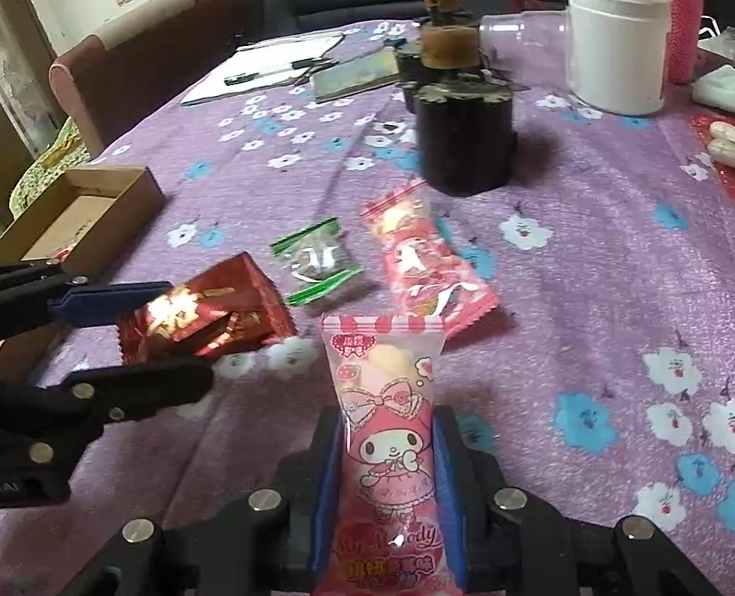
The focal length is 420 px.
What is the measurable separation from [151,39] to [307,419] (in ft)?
5.114

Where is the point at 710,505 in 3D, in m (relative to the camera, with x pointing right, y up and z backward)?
(0.127, -0.077, -0.103)

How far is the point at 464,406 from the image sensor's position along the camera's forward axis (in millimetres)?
160

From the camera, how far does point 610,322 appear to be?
6.52 inches

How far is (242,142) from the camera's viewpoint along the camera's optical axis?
36.2 cm

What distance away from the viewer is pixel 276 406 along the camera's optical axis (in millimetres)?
180

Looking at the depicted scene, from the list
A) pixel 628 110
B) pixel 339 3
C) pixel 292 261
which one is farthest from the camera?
pixel 339 3

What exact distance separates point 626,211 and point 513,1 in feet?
3.246

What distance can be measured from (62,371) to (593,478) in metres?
0.306

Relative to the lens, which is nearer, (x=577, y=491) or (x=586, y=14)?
(x=577, y=491)

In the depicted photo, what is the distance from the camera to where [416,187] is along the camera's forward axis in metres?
0.248

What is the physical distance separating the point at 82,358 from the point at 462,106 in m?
0.278

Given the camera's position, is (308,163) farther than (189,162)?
No

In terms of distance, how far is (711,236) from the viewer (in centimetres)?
16.7

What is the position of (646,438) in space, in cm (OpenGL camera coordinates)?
(10.6, -5.4, -13.0)

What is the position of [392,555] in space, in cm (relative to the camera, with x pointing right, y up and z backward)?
(0.6, -6.3, -9.0)

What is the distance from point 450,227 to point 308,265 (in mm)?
79

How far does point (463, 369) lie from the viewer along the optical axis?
17.1 cm

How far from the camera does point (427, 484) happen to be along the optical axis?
100 millimetres

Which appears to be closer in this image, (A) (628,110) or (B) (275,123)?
(A) (628,110)

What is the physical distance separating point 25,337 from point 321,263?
0.743 ft

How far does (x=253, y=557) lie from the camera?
0.062m

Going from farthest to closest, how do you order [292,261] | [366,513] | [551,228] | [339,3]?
[339,3] > [292,261] > [551,228] > [366,513]
